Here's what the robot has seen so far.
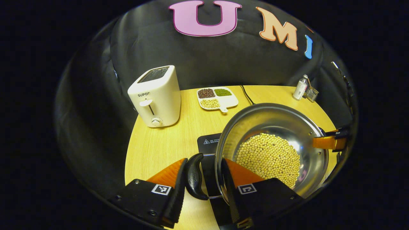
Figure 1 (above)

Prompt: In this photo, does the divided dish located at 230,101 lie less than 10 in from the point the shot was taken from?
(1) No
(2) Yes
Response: 1

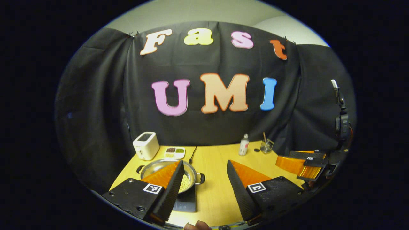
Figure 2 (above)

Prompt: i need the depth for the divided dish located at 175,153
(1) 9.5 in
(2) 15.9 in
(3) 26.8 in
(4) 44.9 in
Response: 3

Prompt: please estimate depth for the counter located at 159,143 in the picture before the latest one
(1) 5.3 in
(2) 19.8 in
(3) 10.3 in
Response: 3

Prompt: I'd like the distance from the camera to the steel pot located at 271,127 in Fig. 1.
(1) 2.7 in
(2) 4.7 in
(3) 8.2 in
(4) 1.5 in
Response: 3

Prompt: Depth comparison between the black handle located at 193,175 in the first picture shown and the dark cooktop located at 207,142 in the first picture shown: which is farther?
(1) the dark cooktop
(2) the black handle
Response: 1

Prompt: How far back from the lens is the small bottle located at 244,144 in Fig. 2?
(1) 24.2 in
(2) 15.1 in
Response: 1

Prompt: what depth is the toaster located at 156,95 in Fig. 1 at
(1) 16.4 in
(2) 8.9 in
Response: 2

